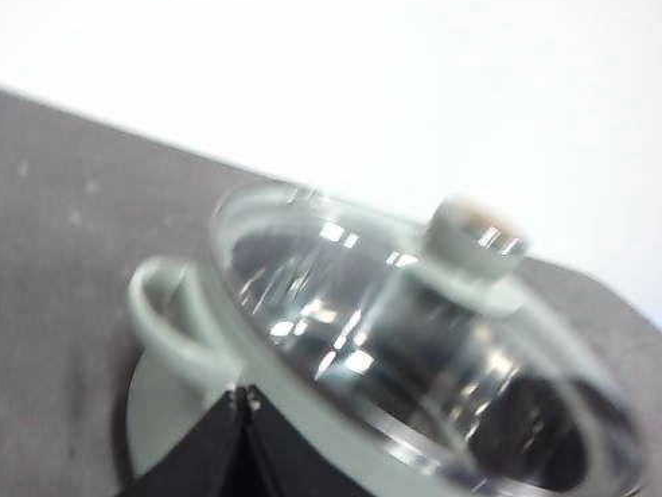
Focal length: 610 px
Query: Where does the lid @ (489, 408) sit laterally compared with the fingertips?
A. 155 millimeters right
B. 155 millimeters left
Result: A.
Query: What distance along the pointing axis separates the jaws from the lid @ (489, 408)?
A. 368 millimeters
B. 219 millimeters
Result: B.
